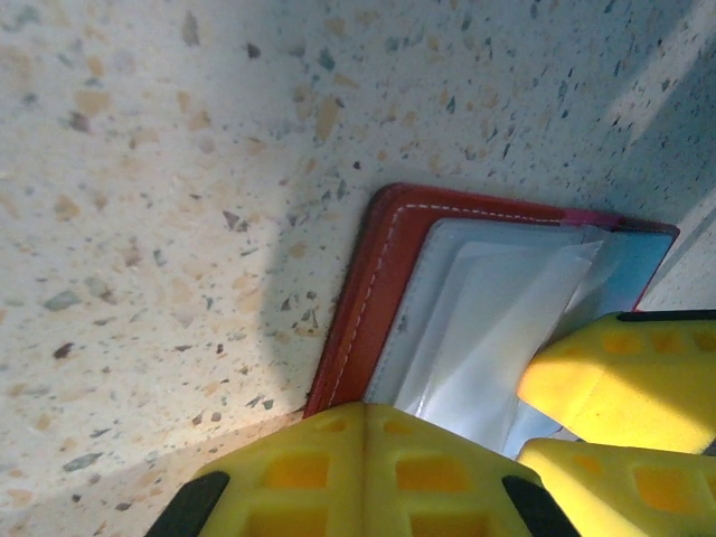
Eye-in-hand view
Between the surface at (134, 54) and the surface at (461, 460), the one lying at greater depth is the surface at (461, 460).
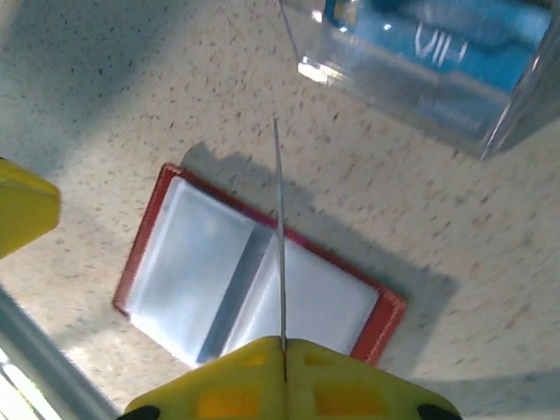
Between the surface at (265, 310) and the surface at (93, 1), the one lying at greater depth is the surface at (93, 1).
